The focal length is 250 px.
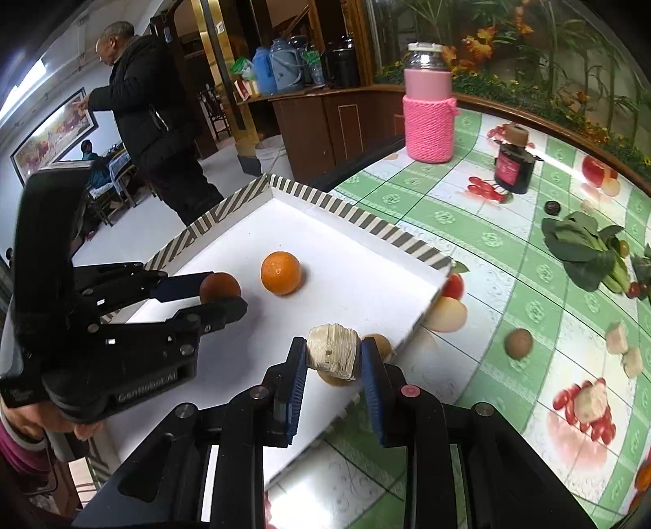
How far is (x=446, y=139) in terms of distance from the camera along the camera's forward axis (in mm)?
293

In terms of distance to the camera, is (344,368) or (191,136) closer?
(344,368)

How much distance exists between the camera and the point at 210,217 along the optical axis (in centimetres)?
23.5

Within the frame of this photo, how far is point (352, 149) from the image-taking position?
4.264ft

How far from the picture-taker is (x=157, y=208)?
224.1 centimetres

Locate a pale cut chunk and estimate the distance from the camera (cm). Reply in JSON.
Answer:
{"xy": [333, 356], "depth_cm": 10.5}

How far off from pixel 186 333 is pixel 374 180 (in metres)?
0.29

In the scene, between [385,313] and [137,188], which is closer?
[385,313]

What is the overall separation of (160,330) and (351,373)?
0.10 meters

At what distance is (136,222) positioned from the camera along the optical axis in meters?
2.16

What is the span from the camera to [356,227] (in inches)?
8.61

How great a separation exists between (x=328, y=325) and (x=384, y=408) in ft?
0.17

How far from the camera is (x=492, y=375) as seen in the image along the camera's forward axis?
0.14 metres

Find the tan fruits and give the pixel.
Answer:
(380, 344)

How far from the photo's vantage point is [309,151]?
4.577 feet

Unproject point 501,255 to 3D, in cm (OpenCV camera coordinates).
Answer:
(16.5, -2.4, 20.3)

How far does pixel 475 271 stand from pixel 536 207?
0.18 m

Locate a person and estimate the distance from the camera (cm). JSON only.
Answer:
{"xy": [150, 114], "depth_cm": 58.4}

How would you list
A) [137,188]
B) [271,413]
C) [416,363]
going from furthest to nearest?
[137,188] → [416,363] → [271,413]

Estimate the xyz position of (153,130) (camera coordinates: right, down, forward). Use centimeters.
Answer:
(-68.2, -57.1, 64.2)
